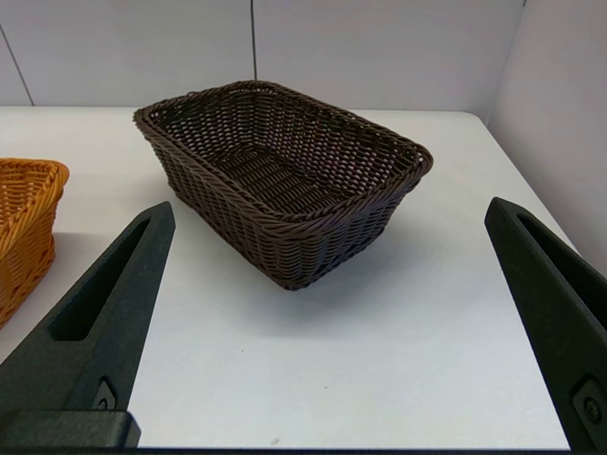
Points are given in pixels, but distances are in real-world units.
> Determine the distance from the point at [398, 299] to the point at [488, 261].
About 0.109 metres.
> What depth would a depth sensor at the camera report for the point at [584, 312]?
About 0.081 metres.
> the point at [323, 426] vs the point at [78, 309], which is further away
The point at [323, 426].
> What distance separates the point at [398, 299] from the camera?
About 0.365 metres.
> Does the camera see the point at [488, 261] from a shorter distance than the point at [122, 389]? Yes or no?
No.
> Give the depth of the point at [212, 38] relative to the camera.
About 0.644 metres.
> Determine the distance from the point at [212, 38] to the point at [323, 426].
About 0.591 metres.
